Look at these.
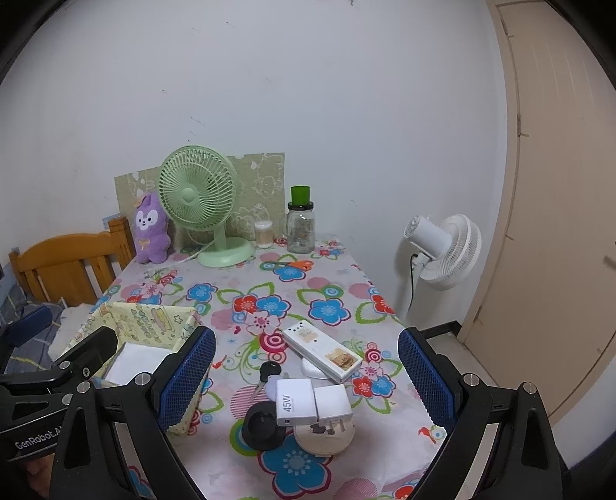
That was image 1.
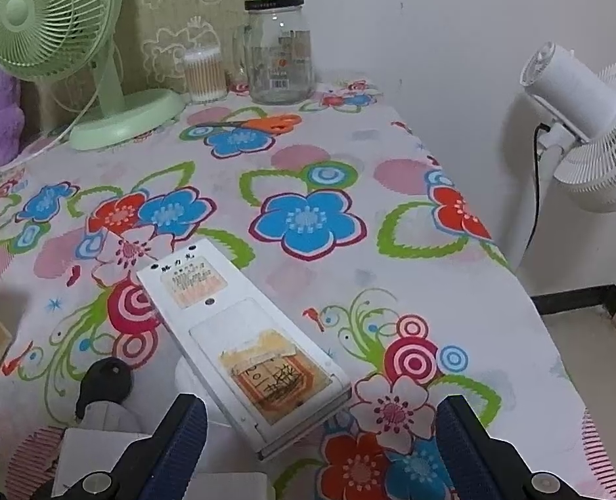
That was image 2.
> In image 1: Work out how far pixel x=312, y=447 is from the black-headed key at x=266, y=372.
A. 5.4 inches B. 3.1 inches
A
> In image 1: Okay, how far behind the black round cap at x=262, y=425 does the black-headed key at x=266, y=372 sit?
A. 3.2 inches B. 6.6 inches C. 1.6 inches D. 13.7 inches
A
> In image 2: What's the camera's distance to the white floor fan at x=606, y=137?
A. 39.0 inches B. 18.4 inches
B
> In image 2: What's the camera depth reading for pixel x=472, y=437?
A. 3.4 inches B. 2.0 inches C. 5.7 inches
A
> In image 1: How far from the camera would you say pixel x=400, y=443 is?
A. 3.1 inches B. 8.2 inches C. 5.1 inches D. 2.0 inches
B
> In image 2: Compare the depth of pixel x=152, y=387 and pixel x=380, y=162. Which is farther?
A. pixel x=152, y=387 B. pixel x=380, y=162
B
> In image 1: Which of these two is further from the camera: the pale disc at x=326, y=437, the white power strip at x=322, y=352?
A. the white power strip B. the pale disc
A
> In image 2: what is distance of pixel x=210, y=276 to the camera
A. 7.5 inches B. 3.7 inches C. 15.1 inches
A
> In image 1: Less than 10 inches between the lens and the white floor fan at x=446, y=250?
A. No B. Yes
A
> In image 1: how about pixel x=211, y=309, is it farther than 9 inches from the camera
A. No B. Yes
B
